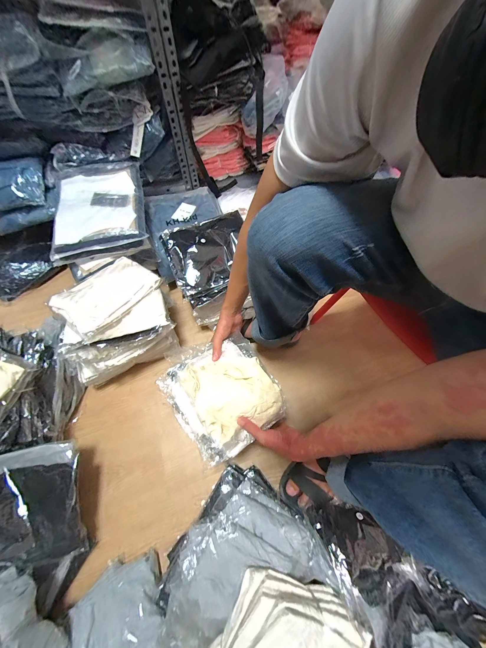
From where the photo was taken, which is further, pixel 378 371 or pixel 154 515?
pixel 378 371

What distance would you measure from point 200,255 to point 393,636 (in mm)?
843

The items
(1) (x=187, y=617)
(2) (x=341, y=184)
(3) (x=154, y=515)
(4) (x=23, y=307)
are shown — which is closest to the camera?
(2) (x=341, y=184)

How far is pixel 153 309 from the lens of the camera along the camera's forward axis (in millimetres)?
601

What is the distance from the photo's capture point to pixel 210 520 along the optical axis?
470mm

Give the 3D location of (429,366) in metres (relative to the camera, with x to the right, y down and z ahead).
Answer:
(0.228, 0.052, 0.274)

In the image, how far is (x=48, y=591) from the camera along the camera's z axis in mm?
461

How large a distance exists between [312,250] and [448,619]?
70.6 centimetres

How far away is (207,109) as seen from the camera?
702 mm

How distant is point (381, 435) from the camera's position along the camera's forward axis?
1.026 feet

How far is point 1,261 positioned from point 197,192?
735 millimetres

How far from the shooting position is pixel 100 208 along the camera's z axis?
0.655m

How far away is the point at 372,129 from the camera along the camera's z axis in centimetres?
20.9

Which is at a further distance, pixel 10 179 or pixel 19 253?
pixel 19 253

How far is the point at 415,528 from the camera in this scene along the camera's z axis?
0.280 meters

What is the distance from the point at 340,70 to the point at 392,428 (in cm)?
39.2

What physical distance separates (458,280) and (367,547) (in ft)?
1.707

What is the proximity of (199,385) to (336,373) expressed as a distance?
0.441m

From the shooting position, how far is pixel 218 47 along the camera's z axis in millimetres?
603

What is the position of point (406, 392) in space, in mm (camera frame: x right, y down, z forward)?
(212, 90, 292)

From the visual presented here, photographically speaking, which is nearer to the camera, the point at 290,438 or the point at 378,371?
the point at 290,438

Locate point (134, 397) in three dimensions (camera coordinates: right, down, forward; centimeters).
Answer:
(-32.0, 21.6, 66.1)

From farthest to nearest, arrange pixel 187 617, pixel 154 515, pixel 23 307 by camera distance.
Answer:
1. pixel 23 307
2. pixel 154 515
3. pixel 187 617
